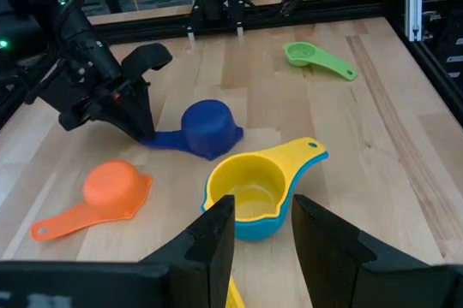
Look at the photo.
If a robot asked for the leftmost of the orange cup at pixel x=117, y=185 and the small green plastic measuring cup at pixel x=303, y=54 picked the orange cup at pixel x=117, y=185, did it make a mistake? no
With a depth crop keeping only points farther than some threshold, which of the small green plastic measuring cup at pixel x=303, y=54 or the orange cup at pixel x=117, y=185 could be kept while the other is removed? the small green plastic measuring cup
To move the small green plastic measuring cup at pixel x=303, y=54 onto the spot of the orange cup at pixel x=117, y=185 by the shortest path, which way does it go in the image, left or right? left
